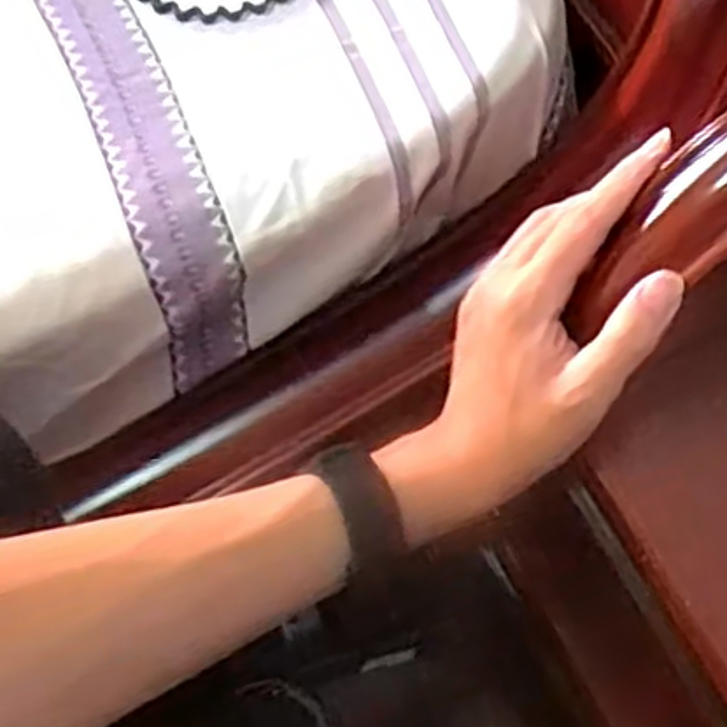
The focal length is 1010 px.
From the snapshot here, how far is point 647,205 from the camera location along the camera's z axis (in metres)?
0.40

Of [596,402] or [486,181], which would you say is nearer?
[596,402]

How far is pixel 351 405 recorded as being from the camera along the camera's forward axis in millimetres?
542

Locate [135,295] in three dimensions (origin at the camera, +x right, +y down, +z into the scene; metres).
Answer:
(-0.101, -0.031, 0.476)

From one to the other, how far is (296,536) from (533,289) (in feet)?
0.45

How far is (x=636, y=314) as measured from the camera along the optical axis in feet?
1.26

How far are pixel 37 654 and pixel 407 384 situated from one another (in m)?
0.25

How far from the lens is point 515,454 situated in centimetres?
41.3

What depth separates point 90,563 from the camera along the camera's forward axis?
1.162 ft

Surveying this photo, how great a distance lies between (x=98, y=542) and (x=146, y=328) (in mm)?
150

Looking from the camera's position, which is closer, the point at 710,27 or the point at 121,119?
the point at 710,27

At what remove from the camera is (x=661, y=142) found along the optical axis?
40.1 centimetres

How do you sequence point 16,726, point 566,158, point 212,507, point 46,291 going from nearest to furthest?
1. point 16,726
2. point 212,507
3. point 46,291
4. point 566,158

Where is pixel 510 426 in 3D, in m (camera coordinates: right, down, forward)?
(0.061, 0.026, 0.413)

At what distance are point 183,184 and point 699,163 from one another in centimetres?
23.1

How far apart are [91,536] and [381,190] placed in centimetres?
21.2

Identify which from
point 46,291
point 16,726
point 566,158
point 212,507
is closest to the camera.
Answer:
point 16,726

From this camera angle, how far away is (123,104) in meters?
0.50

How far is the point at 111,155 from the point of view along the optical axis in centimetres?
48.1

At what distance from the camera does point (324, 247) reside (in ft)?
1.64

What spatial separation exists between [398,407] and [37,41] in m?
0.30

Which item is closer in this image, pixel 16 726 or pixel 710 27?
pixel 16 726

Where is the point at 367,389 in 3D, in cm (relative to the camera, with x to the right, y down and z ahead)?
(0.3, 1.4, 54.1)
